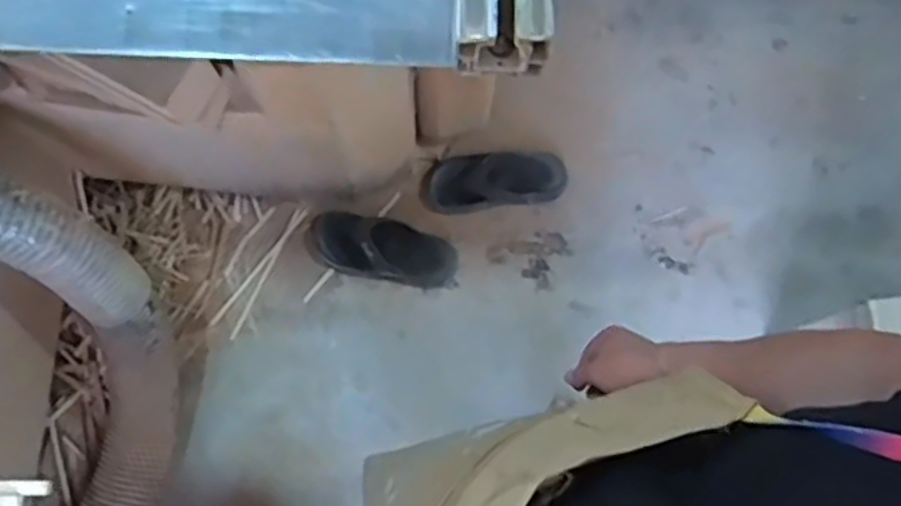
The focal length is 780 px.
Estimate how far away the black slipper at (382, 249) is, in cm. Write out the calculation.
Edge pixels: (307, 238), (457, 263)
Physical size across the view ~ 28.9 cm
Size in the image = sqrt((457 - 307)**2 + (263 - 238)**2) = 152 px
Distance from the camera = focal length * physical size / size in the image = 780 * 28.9 / 152 = 148.3 cm
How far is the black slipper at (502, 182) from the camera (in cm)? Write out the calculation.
Edge pixels: (419, 190), (566, 171)
Physical size across the view ~ 29.3 cm
Size in the image = sqrt((566 - 419)**2 + (190 - 171)**2) = 148 px
Distance from the camera = focal length * physical size / size in the image = 780 * 29.3 / 148 = 154.4 cm
